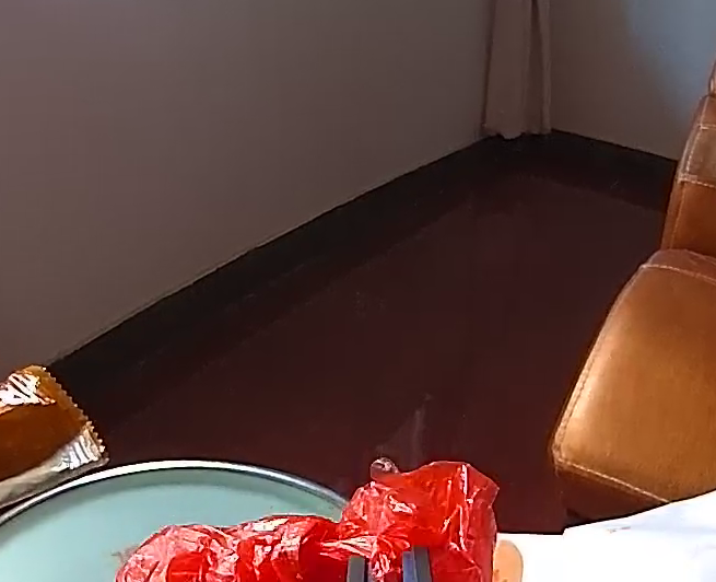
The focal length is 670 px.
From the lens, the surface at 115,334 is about 4.4 feet away.
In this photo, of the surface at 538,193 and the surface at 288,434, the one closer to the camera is the surface at 288,434.
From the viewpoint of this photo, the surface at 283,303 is 5.5 feet away.
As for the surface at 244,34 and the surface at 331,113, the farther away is the surface at 331,113.
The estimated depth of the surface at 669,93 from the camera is 7.5 feet.
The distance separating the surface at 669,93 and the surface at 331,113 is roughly 4.5 feet.
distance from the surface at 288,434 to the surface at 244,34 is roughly 2.9 feet
